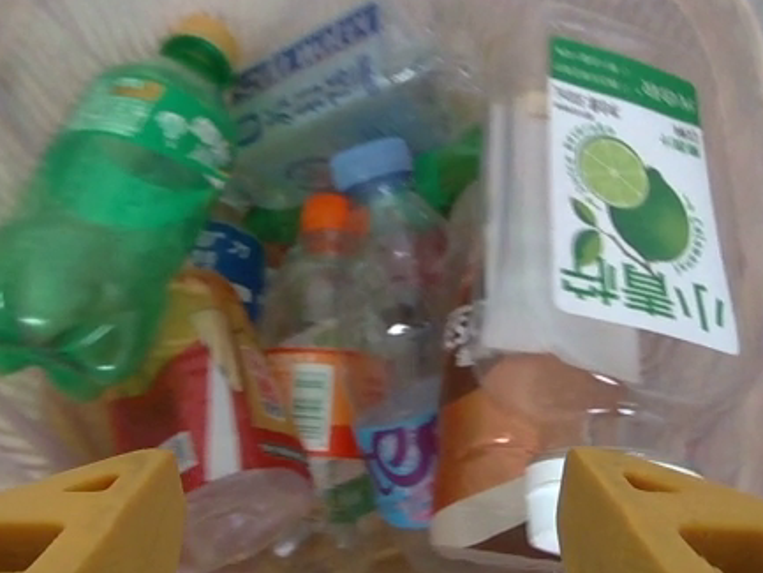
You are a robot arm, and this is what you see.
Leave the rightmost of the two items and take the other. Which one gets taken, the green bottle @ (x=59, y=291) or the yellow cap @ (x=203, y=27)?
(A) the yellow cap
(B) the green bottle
(B) the green bottle
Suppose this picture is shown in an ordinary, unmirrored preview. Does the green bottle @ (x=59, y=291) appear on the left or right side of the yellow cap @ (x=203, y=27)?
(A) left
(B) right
(A) left
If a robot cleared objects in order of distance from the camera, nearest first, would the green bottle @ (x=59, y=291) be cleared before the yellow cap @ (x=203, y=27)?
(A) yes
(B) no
(A) yes
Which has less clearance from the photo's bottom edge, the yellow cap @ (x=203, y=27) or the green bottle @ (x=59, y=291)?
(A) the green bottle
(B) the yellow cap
(A) the green bottle
